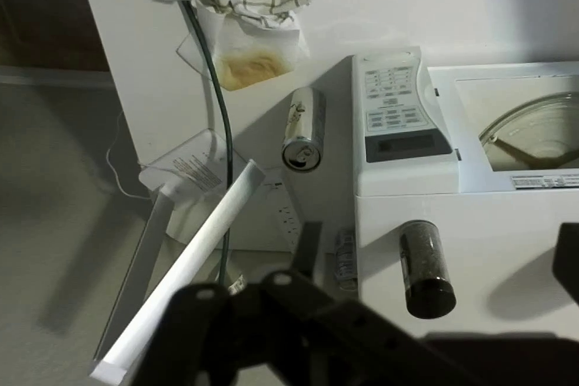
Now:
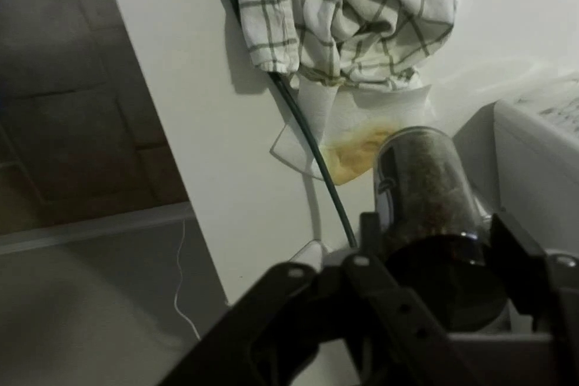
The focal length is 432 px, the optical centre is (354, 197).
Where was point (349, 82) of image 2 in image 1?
[233, 12]
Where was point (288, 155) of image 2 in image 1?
[190, 57]
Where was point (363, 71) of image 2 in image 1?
[247, 6]
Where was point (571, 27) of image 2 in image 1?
[422, 10]
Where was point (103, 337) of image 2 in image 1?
[54, 170]
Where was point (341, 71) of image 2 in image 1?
[229, 2]
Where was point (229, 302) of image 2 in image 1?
[140, 161]
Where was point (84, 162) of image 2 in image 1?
[60, 14]
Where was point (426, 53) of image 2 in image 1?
[296, 4]
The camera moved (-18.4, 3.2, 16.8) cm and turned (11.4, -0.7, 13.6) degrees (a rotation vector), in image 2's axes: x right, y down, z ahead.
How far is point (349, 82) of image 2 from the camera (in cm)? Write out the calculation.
Same point in image 1: (233, 12)
Lens distortion: small
With the camera's turn undone = (233, 12) rotated by (-11.4, 0.7, -13.6) degrees = (217, 137)
Shift in x = 217 − 349 = -132 px
Pixels from centre = 217 − 354 = -137 px
Depth = (focal length × move right − pixels from centre × move ahead) / shift = (432 × (-18.4) − (-137) × 16.8) / (-132) = (-7948.8 − (-2301.6)) / (-132) = -5647.2 / (-132) = 42.8 cm
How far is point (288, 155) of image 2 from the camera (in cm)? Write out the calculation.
Same point in image 1: (190, 57)
Lens distortion: small
With the camera's turn undone = (190, 57) rotated by (-11.4, 0.7, -13.6) degrees = (184, 187)
Shift in x = 184 − 288 = -104 px
Pixels from centre = 184 − 354 = -170 px
Depth = (focal length × move right − pixels from centre × move ahead) / shift = (432 × (-18.4) − (-170) × 16.8) / (-104) = (-7948.8 − (-2856)) / (-104) = -5092.8 / (-104) = 49.0 cm
